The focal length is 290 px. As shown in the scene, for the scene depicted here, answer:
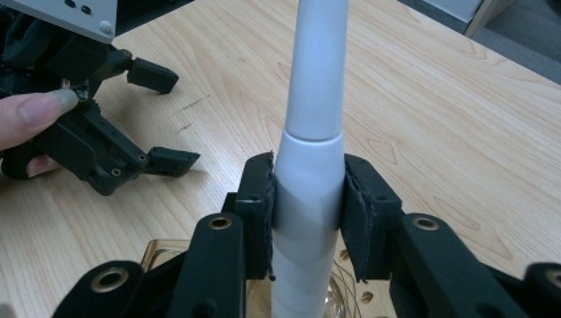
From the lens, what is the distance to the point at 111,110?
27.2 centimetres

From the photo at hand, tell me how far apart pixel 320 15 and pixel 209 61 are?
258 mm

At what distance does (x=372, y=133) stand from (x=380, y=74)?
7.4cm

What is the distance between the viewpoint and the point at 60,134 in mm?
168

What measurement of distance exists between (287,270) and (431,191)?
0.551 ft

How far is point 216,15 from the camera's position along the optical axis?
0.344 m

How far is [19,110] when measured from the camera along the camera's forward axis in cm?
14.8

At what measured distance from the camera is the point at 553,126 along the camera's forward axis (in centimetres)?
25.2

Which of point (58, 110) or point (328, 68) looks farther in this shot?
point (58, 110)

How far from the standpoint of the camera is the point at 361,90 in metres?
0.278

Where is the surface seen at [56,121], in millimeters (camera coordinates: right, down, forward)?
(-128, -21, 163)

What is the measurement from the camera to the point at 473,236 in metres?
0.205

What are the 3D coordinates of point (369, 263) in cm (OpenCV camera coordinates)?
(2.4, 2.8, 7.7)

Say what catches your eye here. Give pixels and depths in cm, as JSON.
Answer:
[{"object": "white tapered handle", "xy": [311, 146], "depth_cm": 8.1}]

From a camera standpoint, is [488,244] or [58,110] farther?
[488,244]

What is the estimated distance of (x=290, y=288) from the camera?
0.357 ft

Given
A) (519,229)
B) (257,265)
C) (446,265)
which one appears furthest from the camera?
(519,229)

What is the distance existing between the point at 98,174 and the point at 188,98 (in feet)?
0.416
